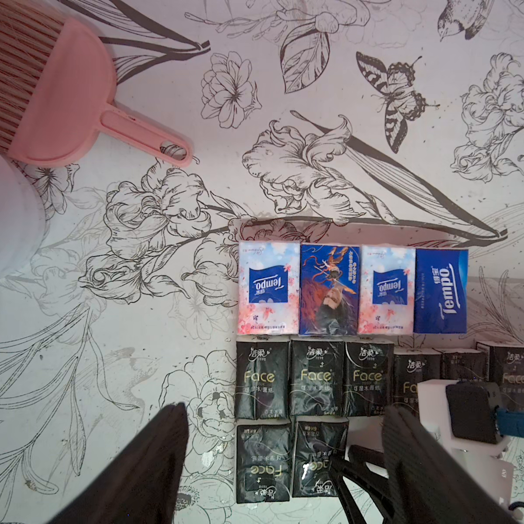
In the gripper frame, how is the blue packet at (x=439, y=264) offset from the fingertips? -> 135 mm to the right; 37 mm down; 170 mm forward
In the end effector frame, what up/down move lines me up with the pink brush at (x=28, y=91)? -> 92 mm up
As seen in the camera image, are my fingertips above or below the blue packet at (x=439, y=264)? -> below
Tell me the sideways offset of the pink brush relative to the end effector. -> 216 mm to the left
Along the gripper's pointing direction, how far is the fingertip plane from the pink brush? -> 215 mm
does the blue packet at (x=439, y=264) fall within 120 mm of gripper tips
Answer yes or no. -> no
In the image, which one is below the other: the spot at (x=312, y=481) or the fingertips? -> the spot at (x=312, y=481)
